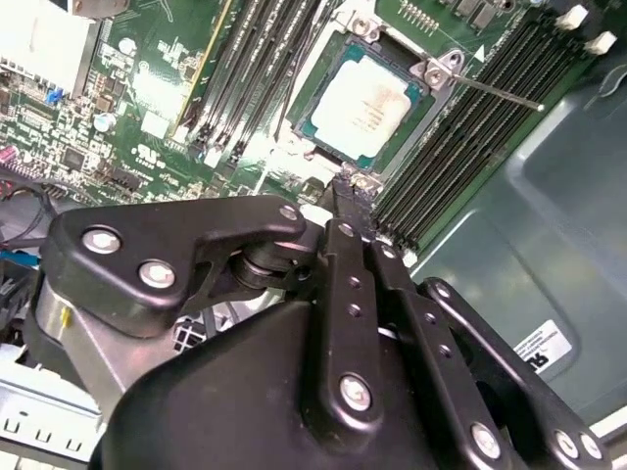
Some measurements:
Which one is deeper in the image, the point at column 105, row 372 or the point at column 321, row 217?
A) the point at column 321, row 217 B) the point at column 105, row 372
A
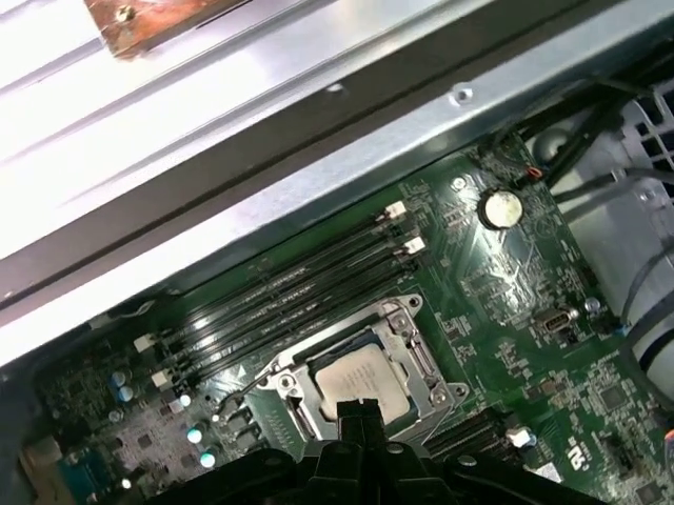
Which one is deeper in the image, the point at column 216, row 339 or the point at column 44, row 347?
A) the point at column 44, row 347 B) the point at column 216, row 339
B
